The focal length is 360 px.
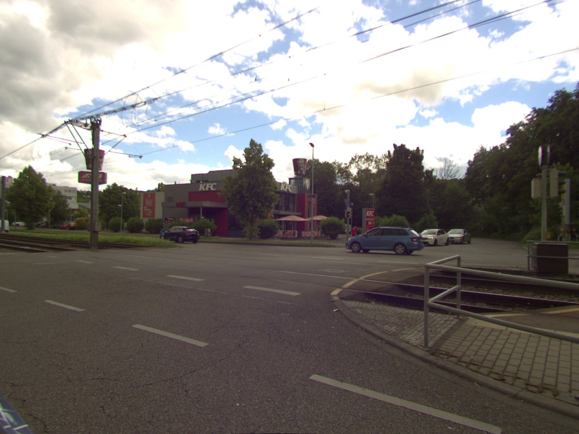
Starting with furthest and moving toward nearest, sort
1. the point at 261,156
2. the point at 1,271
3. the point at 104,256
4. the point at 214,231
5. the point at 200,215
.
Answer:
the point at 200,215, the point at 214,231, the point at 261,156, the point at 104,256, the point at 1,271

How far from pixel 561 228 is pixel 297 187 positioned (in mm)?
35917

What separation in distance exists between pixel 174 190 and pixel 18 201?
1261 inches

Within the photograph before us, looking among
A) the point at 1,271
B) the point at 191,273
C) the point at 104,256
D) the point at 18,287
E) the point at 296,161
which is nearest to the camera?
the point at 18,287

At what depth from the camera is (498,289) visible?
8.87 metres

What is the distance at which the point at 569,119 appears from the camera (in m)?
34.8

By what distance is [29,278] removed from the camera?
32.7ft

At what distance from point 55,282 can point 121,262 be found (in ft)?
14.8

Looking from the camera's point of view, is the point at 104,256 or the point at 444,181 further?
the point at 444,181

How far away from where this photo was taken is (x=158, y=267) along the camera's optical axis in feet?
39.6

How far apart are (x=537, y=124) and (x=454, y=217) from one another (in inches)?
1027

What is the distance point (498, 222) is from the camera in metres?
51.7

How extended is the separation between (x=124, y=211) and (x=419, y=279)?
66501 mm

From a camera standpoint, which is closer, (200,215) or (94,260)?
(94,260)

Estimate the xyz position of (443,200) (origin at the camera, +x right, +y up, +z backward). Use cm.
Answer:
(2887, 305, -6870)

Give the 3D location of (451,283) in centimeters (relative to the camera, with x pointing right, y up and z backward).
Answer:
(428, -172, -973)

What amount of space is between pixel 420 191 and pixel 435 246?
3765 cm

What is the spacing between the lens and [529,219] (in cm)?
3922

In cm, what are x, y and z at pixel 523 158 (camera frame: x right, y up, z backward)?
(2484, 600, -3931)

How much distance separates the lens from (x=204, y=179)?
5667 cm

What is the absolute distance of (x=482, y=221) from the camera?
192 feet

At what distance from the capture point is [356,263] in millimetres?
13326
